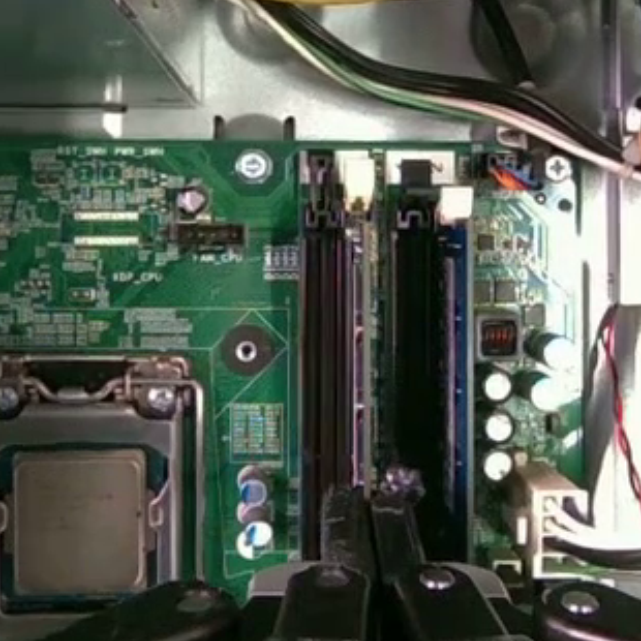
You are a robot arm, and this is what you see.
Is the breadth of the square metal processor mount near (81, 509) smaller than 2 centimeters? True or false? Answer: False
